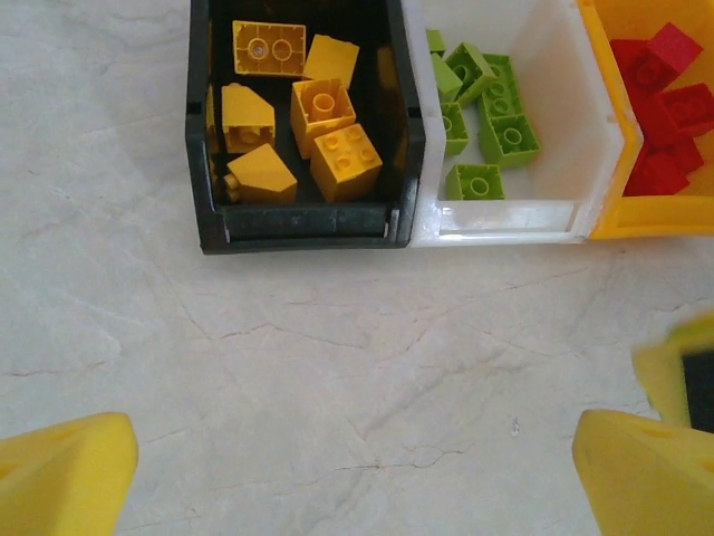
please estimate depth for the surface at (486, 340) 28 cm.
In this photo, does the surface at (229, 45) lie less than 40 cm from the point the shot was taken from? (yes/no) Yes.
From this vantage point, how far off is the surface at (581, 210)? 27 cm.
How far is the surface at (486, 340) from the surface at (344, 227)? 12 cm.
